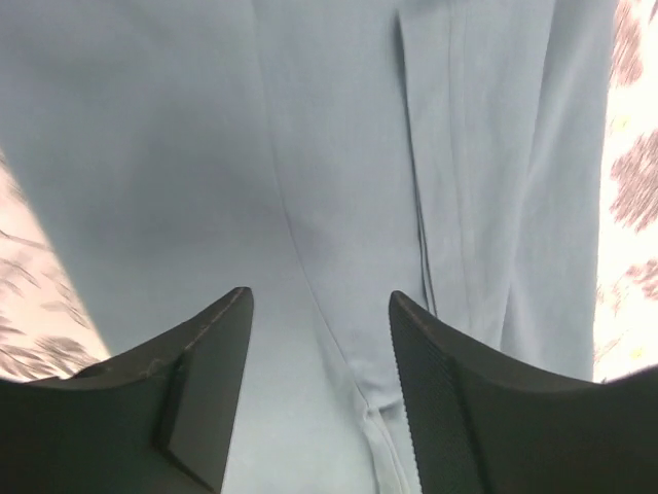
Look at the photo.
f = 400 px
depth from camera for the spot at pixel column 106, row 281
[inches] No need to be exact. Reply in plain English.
Relative to the camera, the spot at pixel column 106, row 281 sits at a depth of 7 inches.

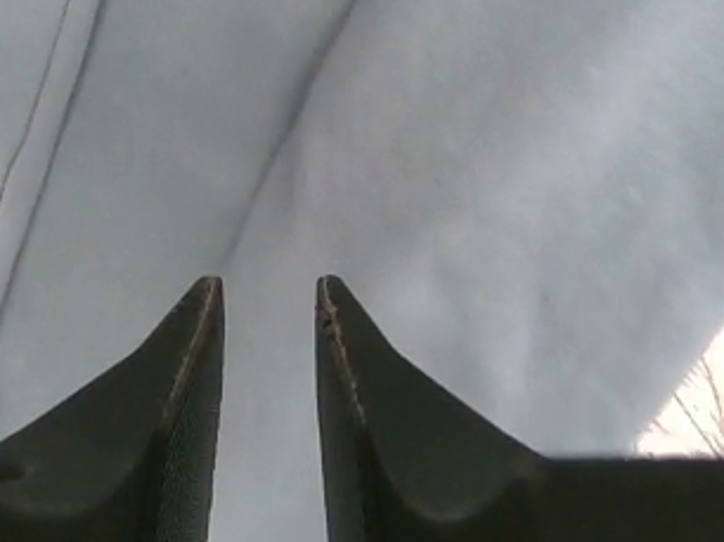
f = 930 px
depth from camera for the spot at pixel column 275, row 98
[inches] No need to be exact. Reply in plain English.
Relative to the camera, the spot at pixel column 275, row 98 sits at a depth of 7 inches.

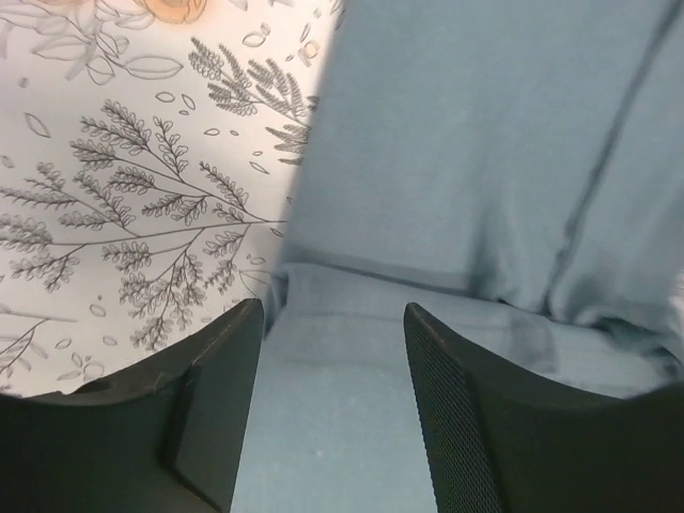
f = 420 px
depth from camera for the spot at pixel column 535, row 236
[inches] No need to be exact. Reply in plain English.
Relative to the camera, the spot at pixel column 535, row 236 sits at a depth of 9 inches.

